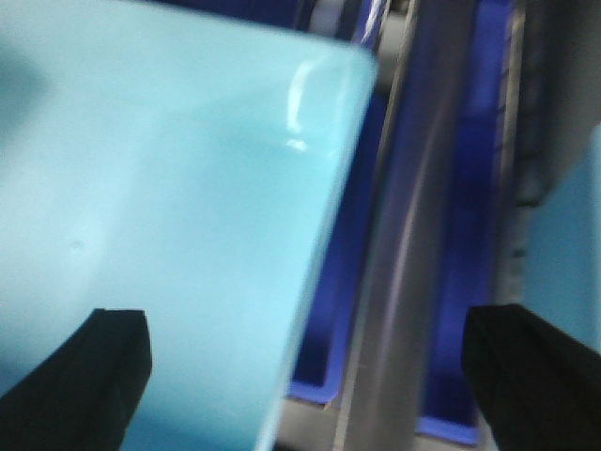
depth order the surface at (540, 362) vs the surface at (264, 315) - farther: surface at (264, 315)
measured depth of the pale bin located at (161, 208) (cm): 29.6
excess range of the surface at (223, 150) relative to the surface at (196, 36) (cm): 5.9
